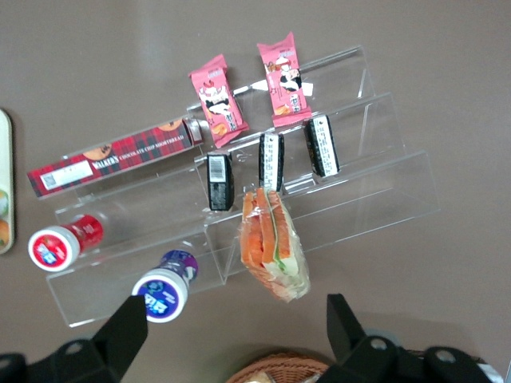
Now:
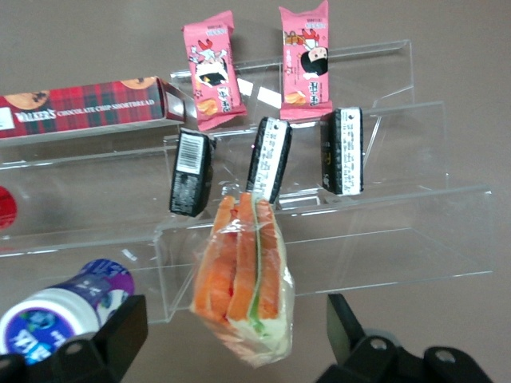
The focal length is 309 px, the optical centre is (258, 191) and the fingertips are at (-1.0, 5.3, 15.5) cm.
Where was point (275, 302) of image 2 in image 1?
[287, 248]
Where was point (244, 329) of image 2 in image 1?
[274, 269]
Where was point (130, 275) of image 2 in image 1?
[194, 258]
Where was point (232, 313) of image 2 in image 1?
[265, 260]
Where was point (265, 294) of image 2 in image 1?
[281, 246]
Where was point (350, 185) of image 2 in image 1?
[329, 169]
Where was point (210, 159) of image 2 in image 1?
[230, 169]
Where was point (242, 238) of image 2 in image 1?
[262, 218]
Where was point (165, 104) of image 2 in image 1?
[191, 136]
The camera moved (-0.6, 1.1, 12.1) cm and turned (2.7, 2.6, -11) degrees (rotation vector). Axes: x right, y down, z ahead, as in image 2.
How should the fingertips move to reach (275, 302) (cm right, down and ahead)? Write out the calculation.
Same point in image 1: (287, 248)
Lens distortion: small
Without the rotation = (287, 248) rotated by (-2.7, -2.6, 11) degrees = (260, 266)
Parallax in y = 266 - 302 = -36 px
Pixels from centre = 266 - 191 = 75 px
Depth = (focal length · move down - pixels from centre · move ahead) / parallax = (309 · 1.1 - 75 · 12.1) / (-36) = (339.9 - 907.5) / (-36) = -567.6 / (-36) = 15.8 cm
Right of the camera = (x - centre x) · depth / focal length = (275 - 258) · 15.8 / 309 = 0.9 cm
Down from the camera = (y - centre y) · depth / focal length = (302 - 191) · 15.8 / 309 = 5.7 cm
From the fingertips = (right, down, depth) - fingertips = (0.9, 5.7, 15.8) - (-1.0, 5.3, 15.5) = (1.9, 0.4, 0.3) cm
Between the fingers? yes
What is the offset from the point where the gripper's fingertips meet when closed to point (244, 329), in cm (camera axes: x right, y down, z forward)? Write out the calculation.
Same point in image 1: (274, 269)
Lens distortion: small
Without the rotation = (274, 269) rotated by (-2.7, -2.6, 11) degrees = (243, 285)
Parallax in y = 285 - 329 = -44 px
Pixels from centre = 285 - 191 = 94 px
Depth = (focal length · move down - pixels from centre · move ahead) / parallax = (309 · 1.1 - 94 · 12.1) / (-44) = (339.9 - 1137.4) / (-44) = -797.5 / (-44) = 18.1 cm
Right of the camera = (x - centre x) · depth / focal length = (244 - 258) · 18.1 / 309 = -0.8 cm
Down from the camera = (y - centre y) · depth / focal length = (329 - 191) · 18.1 / 309 = 8.1 cm
From the fingertips = (right, down, depth) - fingertips = (-0.8, 8.1, 18.1) - (-1.0, 5.3, 15.5) = (0.2, 2.8, 2.6) cm
Between the fingers? no
